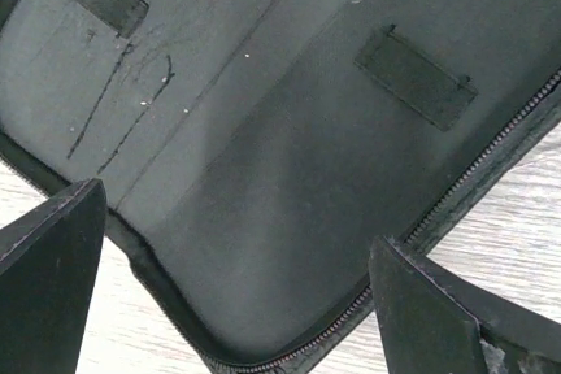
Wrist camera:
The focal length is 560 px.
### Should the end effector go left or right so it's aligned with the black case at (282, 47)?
Right, that's it.

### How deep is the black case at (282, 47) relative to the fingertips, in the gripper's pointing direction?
About 9.9 cm, forward only.

